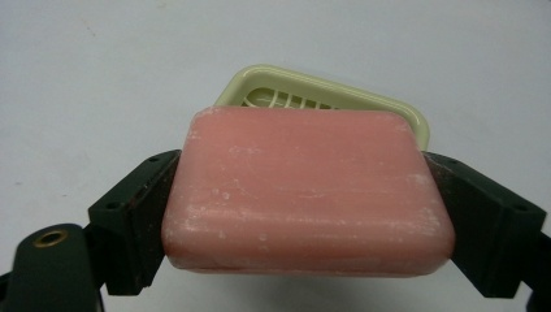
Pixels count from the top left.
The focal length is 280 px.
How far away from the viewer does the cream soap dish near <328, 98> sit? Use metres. 0.176 metres
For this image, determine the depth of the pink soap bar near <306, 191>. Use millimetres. 72 millimetres
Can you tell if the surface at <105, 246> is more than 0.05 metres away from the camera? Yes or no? yes
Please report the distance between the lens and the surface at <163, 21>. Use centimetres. 26.8 centimetres
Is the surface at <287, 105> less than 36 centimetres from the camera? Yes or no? yes
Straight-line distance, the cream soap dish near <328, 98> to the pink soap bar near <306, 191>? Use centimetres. 11.6 centimetres
